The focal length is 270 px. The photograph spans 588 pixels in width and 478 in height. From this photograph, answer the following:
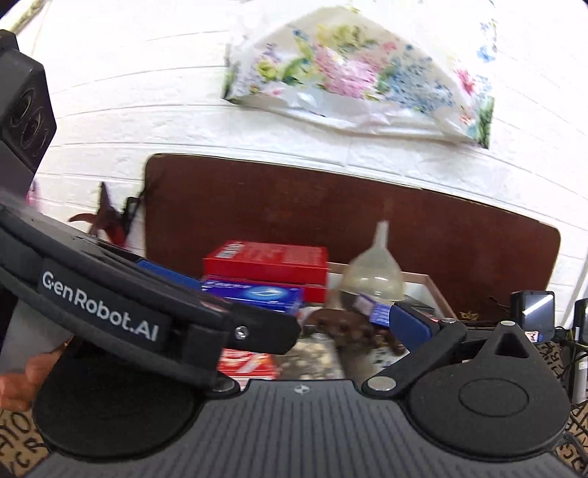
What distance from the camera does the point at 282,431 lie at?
0.040 metres

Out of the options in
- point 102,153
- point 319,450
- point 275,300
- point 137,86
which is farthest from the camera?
point 102,153

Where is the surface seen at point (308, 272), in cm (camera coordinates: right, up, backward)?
(0.7, -3.6, -29.0)

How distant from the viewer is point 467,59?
32.2cm

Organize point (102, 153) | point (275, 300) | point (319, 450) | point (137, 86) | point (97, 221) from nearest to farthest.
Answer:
point (319, 450), point (275, 300), point (97, 221), point (137, 86), point (102, 153)

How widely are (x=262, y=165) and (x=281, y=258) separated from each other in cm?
19.0

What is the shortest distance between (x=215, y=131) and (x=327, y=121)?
7.75 inches

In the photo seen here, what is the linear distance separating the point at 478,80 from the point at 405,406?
0.493 metres

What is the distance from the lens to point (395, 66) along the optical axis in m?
0.335

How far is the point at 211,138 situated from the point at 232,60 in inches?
5.78

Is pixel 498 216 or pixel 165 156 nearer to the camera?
pixel 498 216

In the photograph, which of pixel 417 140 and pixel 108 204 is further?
pixel 108 204

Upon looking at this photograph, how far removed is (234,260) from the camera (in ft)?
0.967

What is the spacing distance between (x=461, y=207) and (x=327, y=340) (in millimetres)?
342

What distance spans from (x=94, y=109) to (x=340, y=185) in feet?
1.901

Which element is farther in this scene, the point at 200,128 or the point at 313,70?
the point at 200,128

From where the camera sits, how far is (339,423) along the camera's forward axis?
4.2cm

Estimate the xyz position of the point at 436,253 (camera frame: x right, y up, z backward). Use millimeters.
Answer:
(232, -27, -434)

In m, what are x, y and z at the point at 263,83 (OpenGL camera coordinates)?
(-0.057, 0.231, -0.363)

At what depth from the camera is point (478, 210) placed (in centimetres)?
40.3

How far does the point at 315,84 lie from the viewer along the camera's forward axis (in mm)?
384

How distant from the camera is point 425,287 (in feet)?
1.230

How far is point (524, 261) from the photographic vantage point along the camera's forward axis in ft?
1.346
